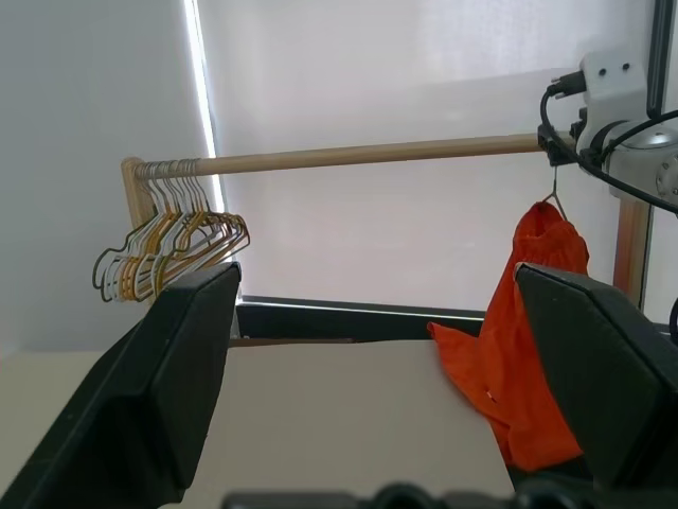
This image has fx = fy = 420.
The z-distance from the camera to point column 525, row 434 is 18.5in.
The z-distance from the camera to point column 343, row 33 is 41.3in.
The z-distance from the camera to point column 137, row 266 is 24.9in.
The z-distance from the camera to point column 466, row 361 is 23.7in.
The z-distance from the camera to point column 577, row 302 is 3.1in.
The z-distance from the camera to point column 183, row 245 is 26.5in.
